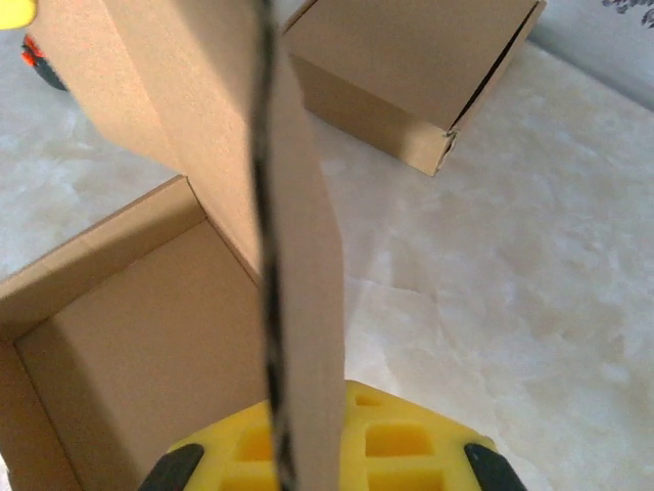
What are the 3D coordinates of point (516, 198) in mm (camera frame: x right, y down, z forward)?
(142, -38, 300)

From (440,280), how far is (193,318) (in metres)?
0.168

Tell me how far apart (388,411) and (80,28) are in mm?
185

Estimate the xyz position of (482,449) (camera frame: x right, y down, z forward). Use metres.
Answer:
(0.024, 0.031, 0.062)

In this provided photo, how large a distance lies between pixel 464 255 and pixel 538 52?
0.702 ft

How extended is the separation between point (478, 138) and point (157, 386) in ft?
0.962

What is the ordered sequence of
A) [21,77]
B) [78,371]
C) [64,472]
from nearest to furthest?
[64,472] → [78,371] → [21,77]

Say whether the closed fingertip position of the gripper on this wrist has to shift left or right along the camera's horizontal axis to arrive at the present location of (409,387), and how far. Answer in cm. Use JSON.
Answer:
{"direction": "right", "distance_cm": 5.1}

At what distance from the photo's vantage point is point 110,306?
10.44 inches

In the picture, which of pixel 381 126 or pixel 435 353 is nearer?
pixel 435 353

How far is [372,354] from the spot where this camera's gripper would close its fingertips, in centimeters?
17.0

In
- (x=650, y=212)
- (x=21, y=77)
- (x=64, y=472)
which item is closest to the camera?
(x=64, y=472)

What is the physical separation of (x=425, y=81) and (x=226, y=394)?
24.5 cm

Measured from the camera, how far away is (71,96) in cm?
33.8

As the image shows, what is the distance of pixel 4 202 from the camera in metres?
0.299

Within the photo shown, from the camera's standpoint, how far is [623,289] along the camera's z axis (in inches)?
10.77

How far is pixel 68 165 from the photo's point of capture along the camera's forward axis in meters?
0.312

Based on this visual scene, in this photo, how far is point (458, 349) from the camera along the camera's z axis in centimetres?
25.9

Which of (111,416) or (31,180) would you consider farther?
(31,180)

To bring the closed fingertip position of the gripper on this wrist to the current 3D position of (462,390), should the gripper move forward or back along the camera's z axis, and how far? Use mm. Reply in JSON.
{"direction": "forward", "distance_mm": 156}

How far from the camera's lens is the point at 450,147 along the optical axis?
276mm

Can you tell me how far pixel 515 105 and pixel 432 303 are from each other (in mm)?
188

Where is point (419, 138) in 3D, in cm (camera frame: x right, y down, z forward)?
(6.4, -7.8, 28.0)

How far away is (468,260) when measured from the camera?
0.282 meters

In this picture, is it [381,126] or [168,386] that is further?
[381,126]

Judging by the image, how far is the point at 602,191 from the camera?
0.302 metres

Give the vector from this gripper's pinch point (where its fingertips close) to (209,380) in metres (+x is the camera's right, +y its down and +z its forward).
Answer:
(-0.073, 0.045, 0.154)
